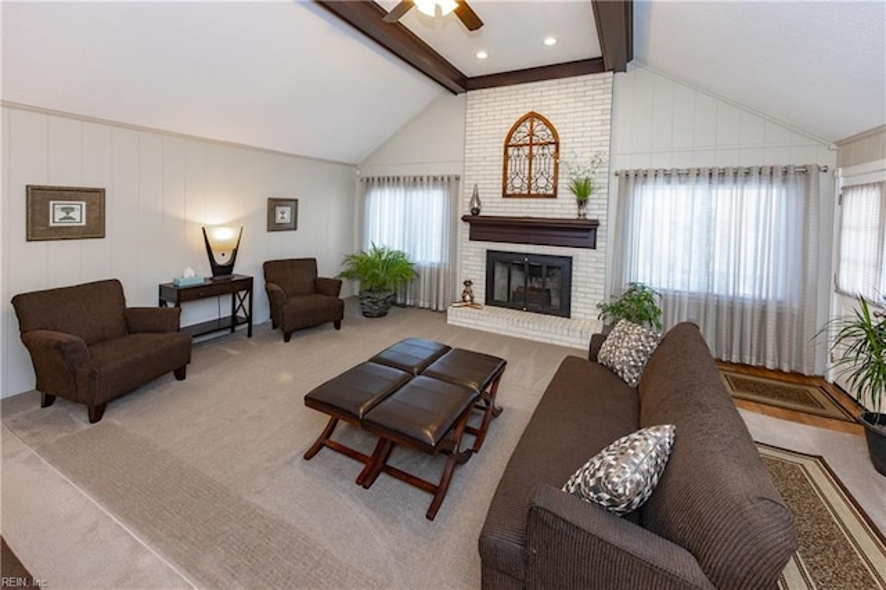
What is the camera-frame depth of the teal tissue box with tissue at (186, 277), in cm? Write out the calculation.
Opposite edges: (171, 282), (204, 282)
Real size across the view ≈ 36.2 cm
Size in pixels = 204 − 171 = 33 px
Focal length ≈ 440 px
Depth = focal length × real size ÷ size in pixels = 440 × 36.2 ÷ 33 = 482.7 cm
